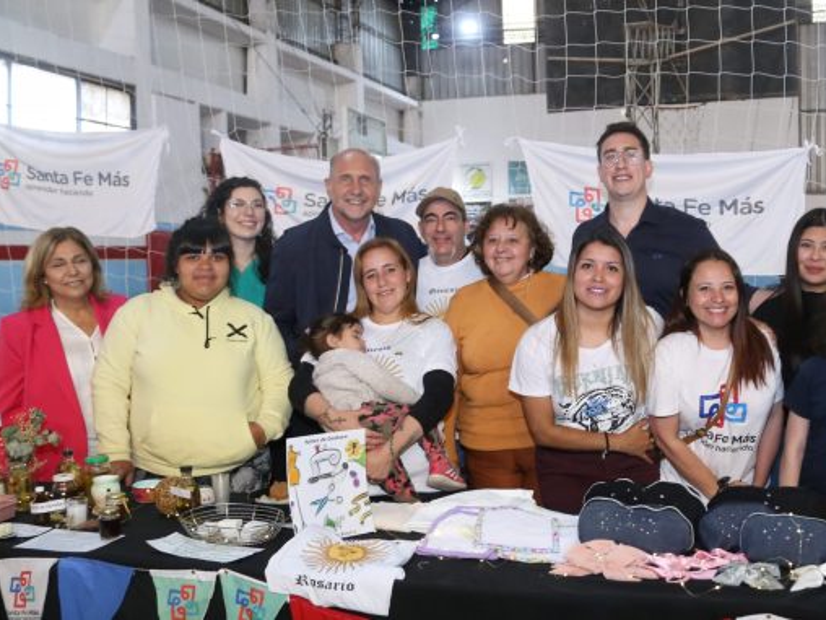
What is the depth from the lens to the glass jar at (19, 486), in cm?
219.6
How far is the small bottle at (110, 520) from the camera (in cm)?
194.8
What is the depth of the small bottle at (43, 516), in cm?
210.2
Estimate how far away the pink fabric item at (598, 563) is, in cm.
165.4
